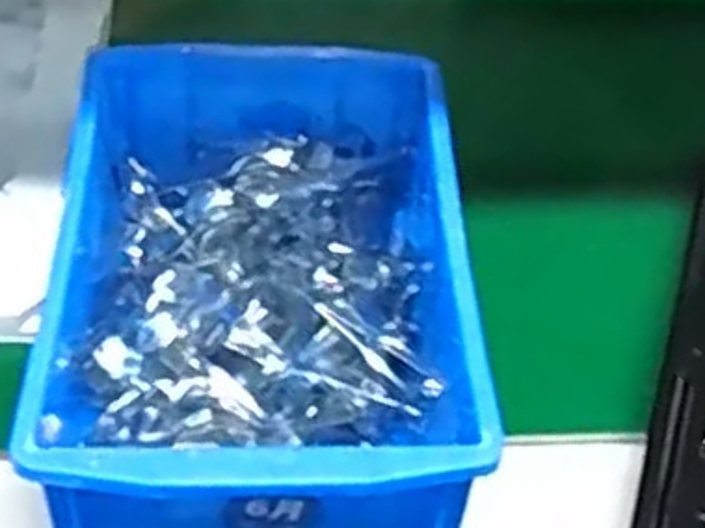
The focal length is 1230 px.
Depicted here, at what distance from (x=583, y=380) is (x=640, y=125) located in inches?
6.09

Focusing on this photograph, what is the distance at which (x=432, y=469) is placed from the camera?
33.1cm

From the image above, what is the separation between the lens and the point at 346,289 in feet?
1.35

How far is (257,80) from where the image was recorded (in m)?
0.47

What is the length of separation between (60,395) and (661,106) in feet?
1.02

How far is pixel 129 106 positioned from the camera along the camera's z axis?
0.46 m

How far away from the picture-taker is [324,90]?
1.539ft

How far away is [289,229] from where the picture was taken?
427mm

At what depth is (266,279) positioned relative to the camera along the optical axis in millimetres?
414

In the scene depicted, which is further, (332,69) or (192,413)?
(332,69)

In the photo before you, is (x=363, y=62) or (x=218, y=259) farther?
(x=363, y=62)

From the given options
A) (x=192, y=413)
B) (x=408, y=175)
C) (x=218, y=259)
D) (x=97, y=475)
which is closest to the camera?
(x=97, y=475)

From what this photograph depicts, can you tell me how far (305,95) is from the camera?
0.47 metres

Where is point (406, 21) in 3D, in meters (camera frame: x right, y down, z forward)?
(0.026, -0.116, 0.587)

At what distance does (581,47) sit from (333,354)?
0.855 ft

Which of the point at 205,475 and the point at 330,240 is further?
the point at 330,240

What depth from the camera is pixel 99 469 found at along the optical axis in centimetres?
32.5

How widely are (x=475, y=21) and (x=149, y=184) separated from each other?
217 mm

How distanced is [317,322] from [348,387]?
0.95 inches

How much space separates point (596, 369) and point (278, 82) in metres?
0.16

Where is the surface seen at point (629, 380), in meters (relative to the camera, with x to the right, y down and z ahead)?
(0.103, 0.043, 0.454)

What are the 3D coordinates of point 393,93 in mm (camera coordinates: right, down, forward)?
(16, -65, 469)

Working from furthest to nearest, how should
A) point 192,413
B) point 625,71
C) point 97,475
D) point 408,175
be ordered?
point 625,71
point 408,175
point 192,413
point 97,475
